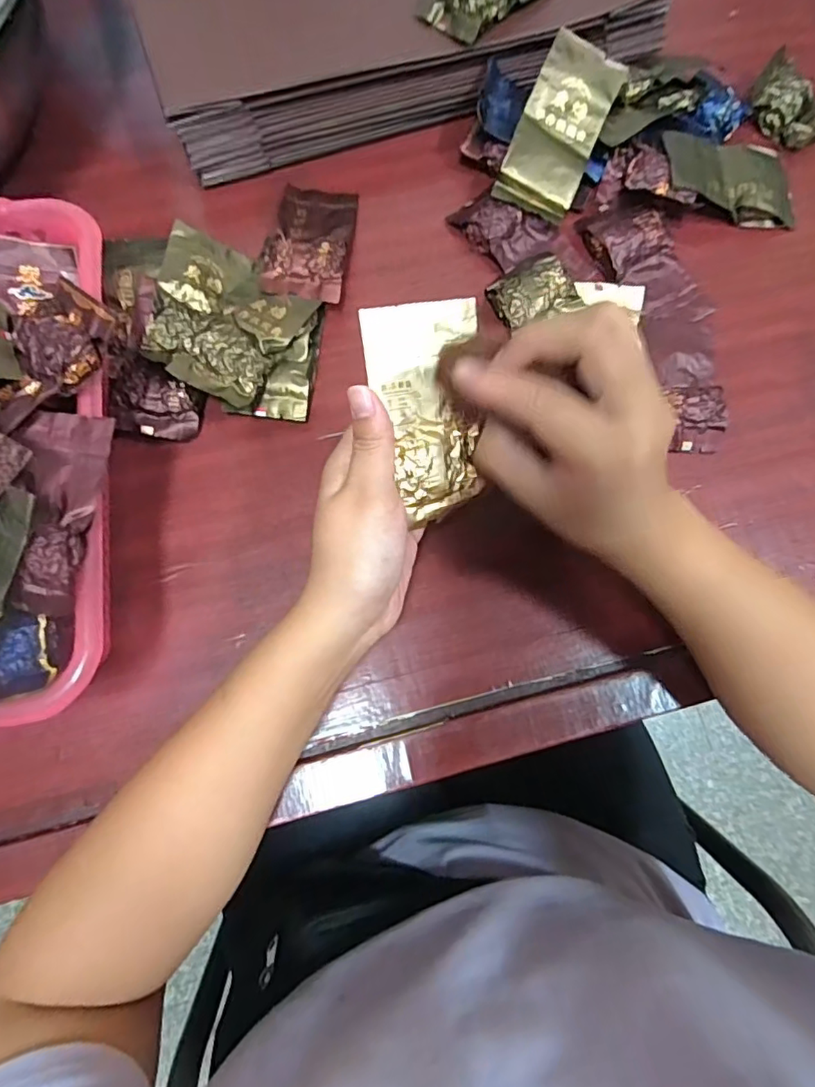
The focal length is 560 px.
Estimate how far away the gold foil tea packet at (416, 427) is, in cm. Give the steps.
Opposite edges: (410, 303), (437, 520)
Actual size ≈ 11.2 cm
Size in pixels = sqrt((437 - 410)^2 + (520 - 303)^2) = 219 px
Distance from the camera = focal length * actual size / size in pixels = 560 * 11.2 / 219 = 28.6 cm
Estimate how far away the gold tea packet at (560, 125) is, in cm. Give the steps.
Opposite edges: (596, 48), (525, 210)
Actual size ≈ 12.9 cm
Size in pixels = sqrt((596 - 525)^2 + (210 - 48)^2) = 177 px
Distance from the camera = focal length * actual size / size in pixels = 560 * 12.9 / 177 = 40.8 cm
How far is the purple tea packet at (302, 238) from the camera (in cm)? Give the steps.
Opposite edges: (317, 190), (294, 296)
Actual size ≈ 8.0 cm
Size in pixels = sqrt((317 - 294)^2 + (296 - 190)^2) = 108 px
Distance from the camera = focal length * actual size / size in pixels = 560 * 8.0 / 108 = 41.5 cm
